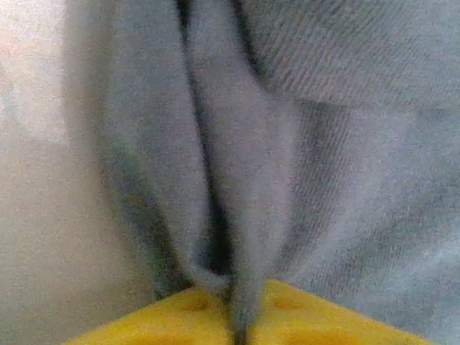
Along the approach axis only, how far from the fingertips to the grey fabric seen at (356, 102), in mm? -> 14
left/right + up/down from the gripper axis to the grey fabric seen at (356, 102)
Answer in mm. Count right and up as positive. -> (22, 38)
